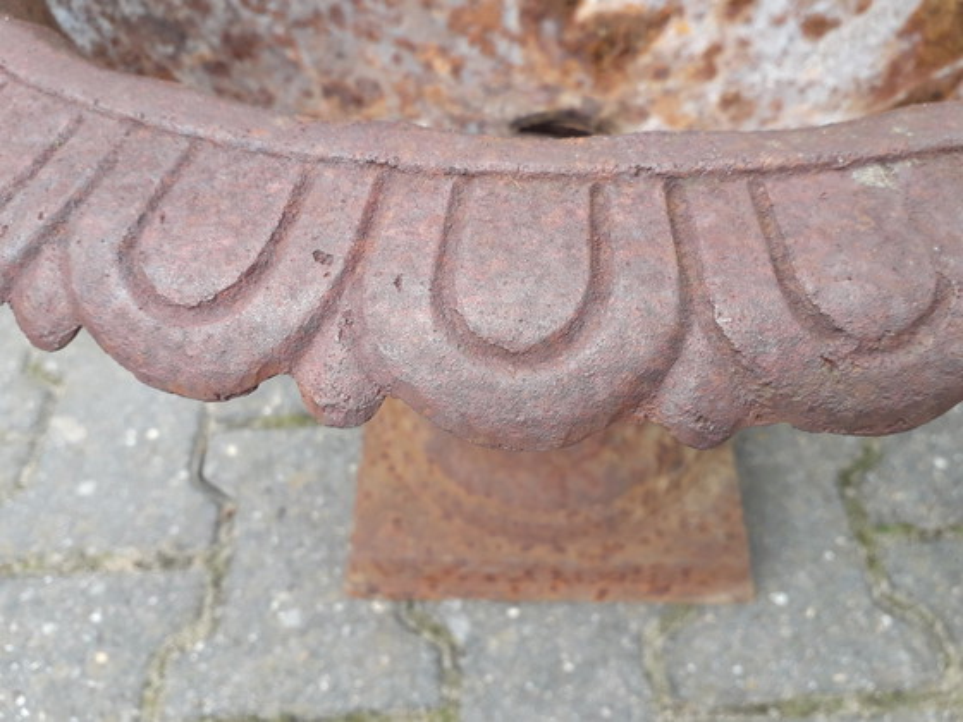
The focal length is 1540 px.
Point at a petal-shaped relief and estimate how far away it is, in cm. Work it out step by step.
Location: (545, 377)
Endpoints: (349, 329), (676, 322)
Span in the image = √((676 − 349)² + (329 − 322)²) = 327 px
Actual span ≈ 8.0 cm
Depth = focal length × actual span ÷ span in the image = 1540 × 8.0 ÷ 327 = 37.7 cm
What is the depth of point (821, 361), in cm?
37.7
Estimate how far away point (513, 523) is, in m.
0.562
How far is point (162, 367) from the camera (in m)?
0.386
